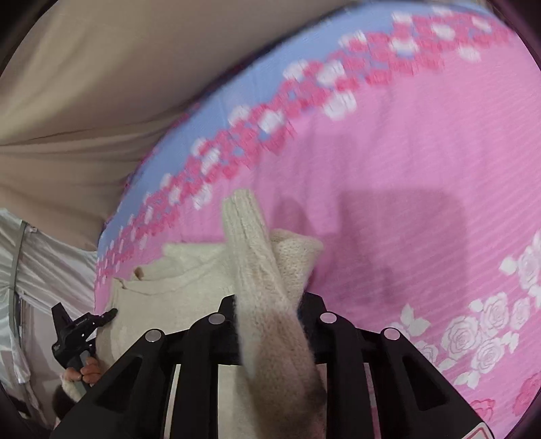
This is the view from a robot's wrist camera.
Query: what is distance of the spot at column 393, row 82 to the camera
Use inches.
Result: 5.4
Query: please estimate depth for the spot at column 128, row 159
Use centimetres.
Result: 52.9
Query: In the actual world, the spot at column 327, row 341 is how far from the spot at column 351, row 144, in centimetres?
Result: 14.7
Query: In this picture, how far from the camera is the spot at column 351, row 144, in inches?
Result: 6.0
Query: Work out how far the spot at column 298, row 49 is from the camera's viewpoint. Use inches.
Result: 9.2
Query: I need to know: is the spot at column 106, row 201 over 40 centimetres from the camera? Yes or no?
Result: Yes.
